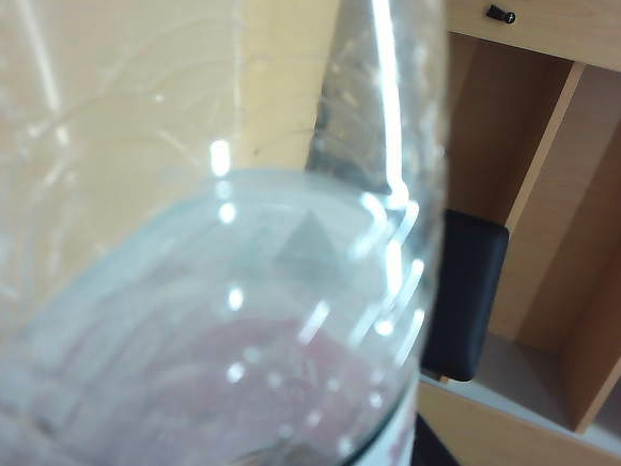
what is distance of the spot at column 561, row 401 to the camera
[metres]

1.58 m

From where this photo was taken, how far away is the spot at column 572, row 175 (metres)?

1.49 m

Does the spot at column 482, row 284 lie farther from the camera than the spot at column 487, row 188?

No

